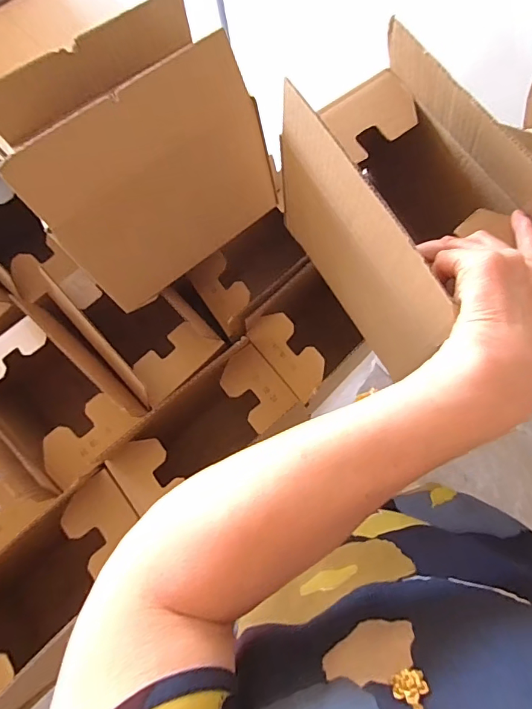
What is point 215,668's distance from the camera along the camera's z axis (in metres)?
0.22

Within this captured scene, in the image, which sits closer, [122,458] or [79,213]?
[79,213]

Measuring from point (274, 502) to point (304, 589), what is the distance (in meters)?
0.17

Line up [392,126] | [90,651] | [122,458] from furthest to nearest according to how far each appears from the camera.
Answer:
[122,458] > [392,126] > [90,651]

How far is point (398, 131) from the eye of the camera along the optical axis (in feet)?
1.17

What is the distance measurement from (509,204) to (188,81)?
0.29 m

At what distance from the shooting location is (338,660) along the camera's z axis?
0.813 feet

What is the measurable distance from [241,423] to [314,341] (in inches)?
5.37

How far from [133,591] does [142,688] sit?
38 millimetres

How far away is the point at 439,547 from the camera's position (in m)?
0.36

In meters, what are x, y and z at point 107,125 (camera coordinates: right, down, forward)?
(-0.130, -0.192, 0.352)

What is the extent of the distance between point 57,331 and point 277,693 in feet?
1.58

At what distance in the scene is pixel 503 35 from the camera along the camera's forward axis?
1.480ft

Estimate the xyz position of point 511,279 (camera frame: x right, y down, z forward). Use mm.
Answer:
(148, -46, 245)

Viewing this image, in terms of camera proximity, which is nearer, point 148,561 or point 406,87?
point 148,561

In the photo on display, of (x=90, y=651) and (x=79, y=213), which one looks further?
(x=79, y=213)

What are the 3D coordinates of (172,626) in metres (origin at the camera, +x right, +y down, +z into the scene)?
(-0.041, 0.122, 0.219)

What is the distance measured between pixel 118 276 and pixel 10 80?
0.643ft

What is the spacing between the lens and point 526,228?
0.31 metres

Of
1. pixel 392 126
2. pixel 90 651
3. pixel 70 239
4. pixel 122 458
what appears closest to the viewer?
pixel 90 651

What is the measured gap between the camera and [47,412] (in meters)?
0.75

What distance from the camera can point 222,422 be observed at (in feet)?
1.84

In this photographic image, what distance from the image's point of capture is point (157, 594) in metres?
0.23
